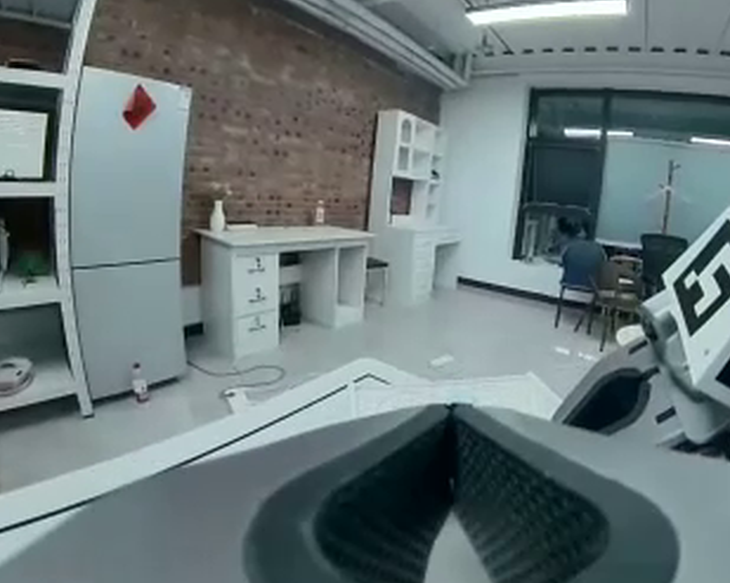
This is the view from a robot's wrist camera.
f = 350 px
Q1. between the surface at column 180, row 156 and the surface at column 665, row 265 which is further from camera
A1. the surface at column 665, row 265

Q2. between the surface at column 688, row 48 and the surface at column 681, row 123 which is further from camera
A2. the surface at column 681, row 123

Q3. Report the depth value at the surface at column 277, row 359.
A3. 7.7 feet

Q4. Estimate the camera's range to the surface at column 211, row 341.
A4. 8.2 feet

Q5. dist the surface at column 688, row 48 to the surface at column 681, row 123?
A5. 2.8 feet

